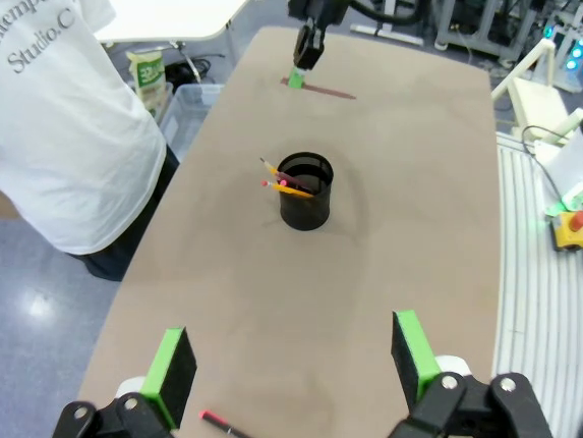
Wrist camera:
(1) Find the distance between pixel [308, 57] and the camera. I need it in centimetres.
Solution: 53.2 centimetres.
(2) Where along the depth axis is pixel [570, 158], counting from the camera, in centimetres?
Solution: 68.7 centimetres.
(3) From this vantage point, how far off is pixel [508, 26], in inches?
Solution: 81.2 inches.
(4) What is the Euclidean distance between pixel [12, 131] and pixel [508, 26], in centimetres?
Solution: 283.9 centimetres.
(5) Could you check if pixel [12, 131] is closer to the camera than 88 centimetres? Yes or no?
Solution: Yes.
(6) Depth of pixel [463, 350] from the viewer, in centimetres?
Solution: 49.0 centimetres.
